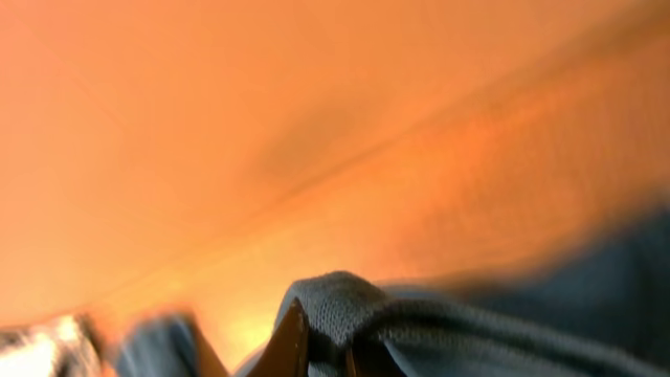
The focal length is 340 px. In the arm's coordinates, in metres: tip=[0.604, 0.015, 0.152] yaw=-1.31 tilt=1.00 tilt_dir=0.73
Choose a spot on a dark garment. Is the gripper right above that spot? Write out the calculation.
Dark garment: pixel (578, 324)
Going straight down, the gripper lands at: (475, 328)
Error right in the image ~ 0.053 m
Error up in the image ~ 0.002 m
Image right, in the arm's axes = (cos(yaw), sin(yaw)) = (cos(-1.31), sin(-1.31)) = (0.258, -0.966)
Image up, in the arm's axes = (-sin(yaw), cos(yaw)) = (0.966, 0.258)
Move = error right * image right + error up * image up = 0.053 * (0.258, -0.966) + 0.002 * (0.966, 0.258) = (0.016, -0.051) m
Goal = tip + move = (0.604, 0.015) + (0.016, -0.051) = (0.620, -0.036) m
Length of the move = sqrt(0.016**2 + (-0.051)**2) = 0.053 m
Lined up (within 0.02 m)? 0.053 >= 0.02, so no
